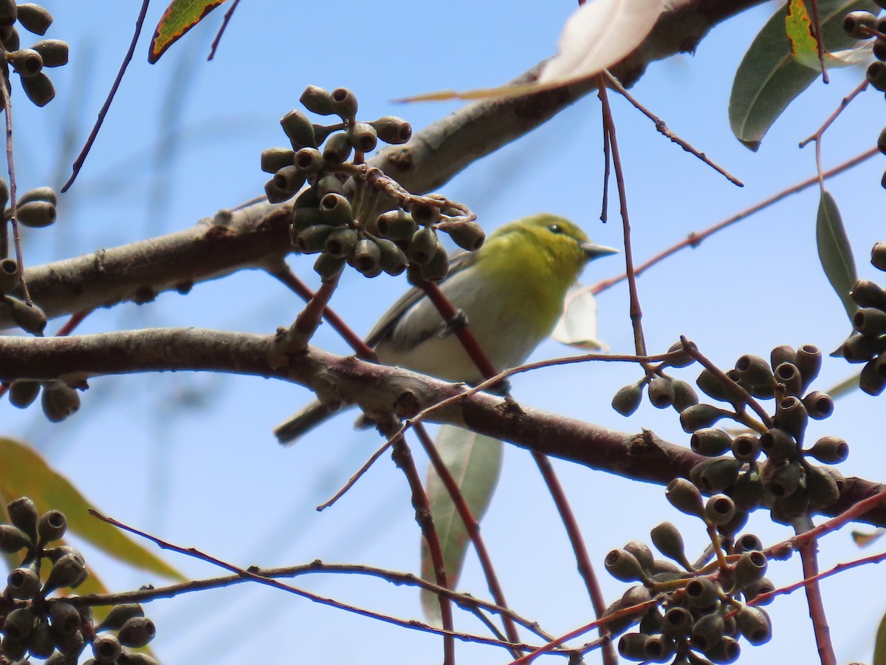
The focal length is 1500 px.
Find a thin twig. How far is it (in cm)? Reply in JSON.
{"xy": [667, 130], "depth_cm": 45.9}
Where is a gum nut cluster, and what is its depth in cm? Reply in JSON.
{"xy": [340, 195], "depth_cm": 42.4}
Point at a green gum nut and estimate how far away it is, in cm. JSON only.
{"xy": [715, 474], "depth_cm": 42.1}
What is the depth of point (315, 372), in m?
0.49
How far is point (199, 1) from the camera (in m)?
0.47
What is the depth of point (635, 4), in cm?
39.6
